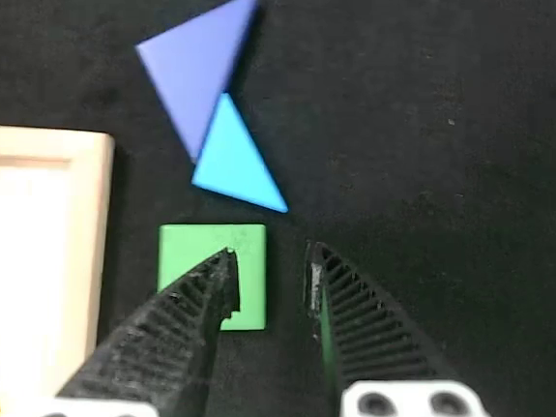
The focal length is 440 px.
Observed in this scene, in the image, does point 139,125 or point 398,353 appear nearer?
point 398,353

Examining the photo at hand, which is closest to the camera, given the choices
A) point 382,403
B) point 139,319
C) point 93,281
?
point 382,403

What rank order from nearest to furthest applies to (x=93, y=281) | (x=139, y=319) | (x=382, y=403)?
1. (x=382, y=403)
2. (x=139, y=319)
3. (x=93, y=281)

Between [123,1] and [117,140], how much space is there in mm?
55

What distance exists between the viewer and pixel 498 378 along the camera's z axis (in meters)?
0.160

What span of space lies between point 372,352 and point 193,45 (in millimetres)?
123

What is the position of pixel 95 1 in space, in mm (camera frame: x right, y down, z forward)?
(-71, -80, 169)

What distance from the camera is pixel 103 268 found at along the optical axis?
0.158m

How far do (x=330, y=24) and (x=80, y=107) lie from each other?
0.331 ft

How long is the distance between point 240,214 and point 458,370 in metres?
0.097

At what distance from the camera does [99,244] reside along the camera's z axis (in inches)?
6.17

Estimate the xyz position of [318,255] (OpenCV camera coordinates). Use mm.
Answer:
(12, 14, 126)

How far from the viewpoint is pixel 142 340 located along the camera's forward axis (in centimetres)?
9.3

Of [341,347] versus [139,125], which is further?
[139,125]

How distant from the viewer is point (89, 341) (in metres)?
0.153

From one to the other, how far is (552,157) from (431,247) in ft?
0.198

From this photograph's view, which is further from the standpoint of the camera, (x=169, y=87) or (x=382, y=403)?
(x=169, y=87)

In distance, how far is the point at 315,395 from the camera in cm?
15.6

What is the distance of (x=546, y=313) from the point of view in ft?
0.538

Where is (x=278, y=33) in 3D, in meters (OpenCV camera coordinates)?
(0.000, -0.068, 0.171)

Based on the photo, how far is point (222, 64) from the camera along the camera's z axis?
160 millimetres

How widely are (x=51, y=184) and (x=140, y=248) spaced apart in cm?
4.0

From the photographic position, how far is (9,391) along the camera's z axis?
5.92 inches
